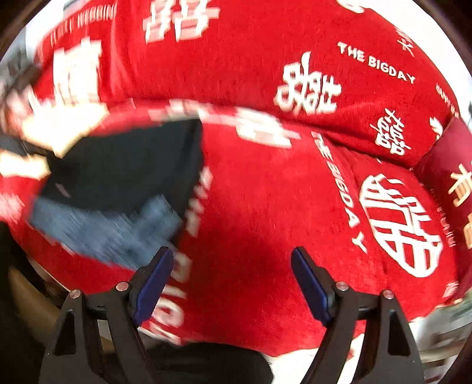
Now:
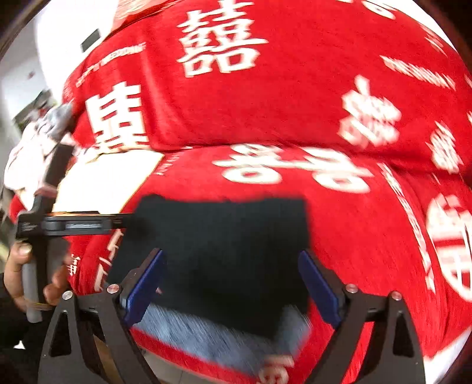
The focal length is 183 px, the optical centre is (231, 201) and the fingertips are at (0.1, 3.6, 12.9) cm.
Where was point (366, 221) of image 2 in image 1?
[282, 170]
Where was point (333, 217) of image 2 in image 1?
[244, 159]
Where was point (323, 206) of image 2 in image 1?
[234, 150]
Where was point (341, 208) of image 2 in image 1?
[255, 155]
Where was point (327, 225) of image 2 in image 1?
[236, 164]
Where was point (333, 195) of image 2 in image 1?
[248, 144]
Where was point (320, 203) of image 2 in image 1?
[231, 146]
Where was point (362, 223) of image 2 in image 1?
[277, 171]
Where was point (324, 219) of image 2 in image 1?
[233, 161]
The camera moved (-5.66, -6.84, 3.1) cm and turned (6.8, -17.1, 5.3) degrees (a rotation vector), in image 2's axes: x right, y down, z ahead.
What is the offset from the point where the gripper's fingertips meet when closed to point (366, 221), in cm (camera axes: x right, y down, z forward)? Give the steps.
In image 1: (282, 170)
Lens distortion: too large to triangulate
Depth by eye ≈ 24.7 cm
Right of the camera ≈ 23.1 cm
Down from the camera ≈ 3.4 cm
Offset = (right, down, depth) − fingertips = (23.1, 3.4, 24.7) − (0.1, 3.6, 12.9) = (23.0, -0.2, 11.8) cm
If I closed now, would that point be between the fingertips? no
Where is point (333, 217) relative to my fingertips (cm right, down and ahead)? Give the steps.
In image 1: (244, 159)
Lens distortion: too large to triangulate
Depth by eye ≈ 26.7 cm
Right of the camera ≈ 16.9 cm
Down from the camera ≈ 2.6 cm
Offset = (right, down, depth) − fingertips = (16.9, 2.6, 26.7) − (0.1, 3.6, 12.9) = (16.8, -1.0, 13.8) cm
If I closed now, would that point be between the fingertips? no
